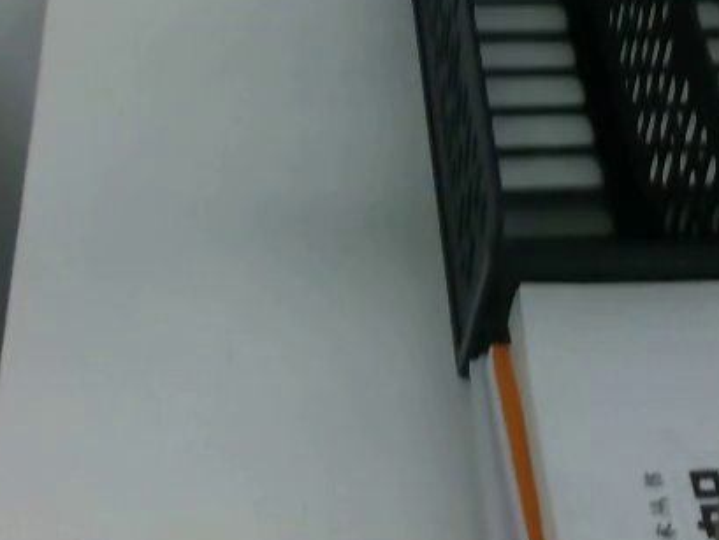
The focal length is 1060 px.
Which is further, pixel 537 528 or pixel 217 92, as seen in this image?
pixel 217 92

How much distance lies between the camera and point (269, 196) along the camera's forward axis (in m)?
0.494

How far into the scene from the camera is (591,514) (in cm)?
33.8

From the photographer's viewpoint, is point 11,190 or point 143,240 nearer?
point 143,240

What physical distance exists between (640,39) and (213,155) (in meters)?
0.207

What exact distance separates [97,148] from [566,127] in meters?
0.225

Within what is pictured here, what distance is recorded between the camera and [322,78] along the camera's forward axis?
53.7 centimetres

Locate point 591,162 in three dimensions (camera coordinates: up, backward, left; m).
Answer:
(0.051, -0.501, -0.110)

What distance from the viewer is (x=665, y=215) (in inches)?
17.39

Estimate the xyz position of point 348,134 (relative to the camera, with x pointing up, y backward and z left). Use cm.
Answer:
(6.6, -51.7, 0.5)

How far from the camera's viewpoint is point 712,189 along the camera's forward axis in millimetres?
418

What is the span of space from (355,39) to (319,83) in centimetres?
3.7

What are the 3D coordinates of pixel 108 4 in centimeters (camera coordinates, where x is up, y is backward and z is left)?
(13.9, -55.6, 13.1)

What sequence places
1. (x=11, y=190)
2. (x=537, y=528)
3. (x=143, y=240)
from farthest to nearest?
(x=11, y=190), (x=143, y=240), (x=537, y=528)

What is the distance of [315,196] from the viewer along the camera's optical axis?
19.50 inches

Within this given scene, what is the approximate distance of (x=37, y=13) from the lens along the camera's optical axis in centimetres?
59.9

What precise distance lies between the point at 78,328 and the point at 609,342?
22.0 centimetres

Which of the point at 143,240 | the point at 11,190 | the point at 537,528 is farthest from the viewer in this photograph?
the point at 11,190

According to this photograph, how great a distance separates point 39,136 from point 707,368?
32.1 cm

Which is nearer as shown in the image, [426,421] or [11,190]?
[426,421]

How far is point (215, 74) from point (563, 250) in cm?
23.7

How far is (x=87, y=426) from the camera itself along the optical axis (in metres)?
0.425

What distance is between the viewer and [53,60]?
21.01 inches
